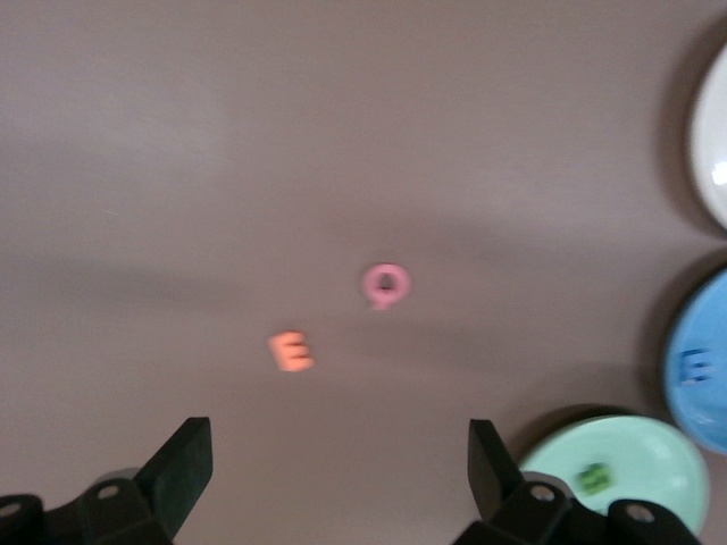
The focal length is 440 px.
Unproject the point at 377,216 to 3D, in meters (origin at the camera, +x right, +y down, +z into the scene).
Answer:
(0.008, -0.049, 0.353)

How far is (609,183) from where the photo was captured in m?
0.369

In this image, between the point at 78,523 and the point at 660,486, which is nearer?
the point at 78,523

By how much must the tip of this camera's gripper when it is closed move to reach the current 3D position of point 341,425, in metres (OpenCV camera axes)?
(-0.013, 0.069, 0.225)

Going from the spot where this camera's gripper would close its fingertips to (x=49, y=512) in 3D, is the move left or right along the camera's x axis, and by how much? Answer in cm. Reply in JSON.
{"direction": "left", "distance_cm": 6.5}

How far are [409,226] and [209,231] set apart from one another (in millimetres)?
158

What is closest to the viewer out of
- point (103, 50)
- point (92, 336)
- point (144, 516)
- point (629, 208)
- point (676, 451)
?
point (144, 516)

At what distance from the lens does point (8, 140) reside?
313 millimetres

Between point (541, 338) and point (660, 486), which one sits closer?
point (541, 338)

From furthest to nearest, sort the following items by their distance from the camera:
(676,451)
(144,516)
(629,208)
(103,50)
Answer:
(676,451) > (629,208) > (103,50) > (144,516)

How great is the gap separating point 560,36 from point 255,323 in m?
0.331

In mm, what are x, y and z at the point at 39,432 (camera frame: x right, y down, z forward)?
(-271, 128, 360)

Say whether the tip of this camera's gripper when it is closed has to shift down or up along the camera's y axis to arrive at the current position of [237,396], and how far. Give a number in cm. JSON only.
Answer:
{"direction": "down", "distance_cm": 3.9}

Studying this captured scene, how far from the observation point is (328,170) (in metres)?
0.342

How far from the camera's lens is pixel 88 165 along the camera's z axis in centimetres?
32.2

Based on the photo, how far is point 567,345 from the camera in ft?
1.302

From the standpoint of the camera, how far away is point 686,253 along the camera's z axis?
39.0 centimetres

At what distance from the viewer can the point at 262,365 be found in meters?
0.369

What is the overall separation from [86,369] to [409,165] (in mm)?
308

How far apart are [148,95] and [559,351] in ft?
1.299

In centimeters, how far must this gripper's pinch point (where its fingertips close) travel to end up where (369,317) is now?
20.9

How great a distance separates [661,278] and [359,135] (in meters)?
0.297

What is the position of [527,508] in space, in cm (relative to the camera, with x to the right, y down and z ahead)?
(3.6, 5.2, 9.9)

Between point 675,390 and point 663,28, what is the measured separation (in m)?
0.304

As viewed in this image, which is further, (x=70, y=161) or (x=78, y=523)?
(x=70, y=161)

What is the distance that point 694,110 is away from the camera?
34.6 centimetres

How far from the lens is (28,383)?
35.1 cm
